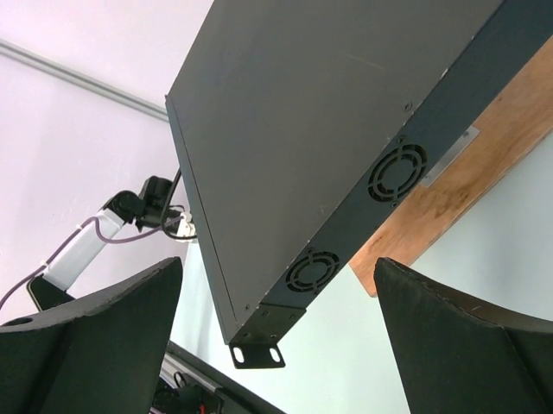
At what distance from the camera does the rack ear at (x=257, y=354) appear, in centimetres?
That's 23.9 cm.
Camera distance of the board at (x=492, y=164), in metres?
Around 0.417 m.
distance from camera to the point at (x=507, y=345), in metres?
Somewhere near 0.063 m.
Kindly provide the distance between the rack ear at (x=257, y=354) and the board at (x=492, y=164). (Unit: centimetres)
Straight line: 36.9 cm.
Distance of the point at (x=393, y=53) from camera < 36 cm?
yes
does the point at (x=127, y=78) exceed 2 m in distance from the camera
no
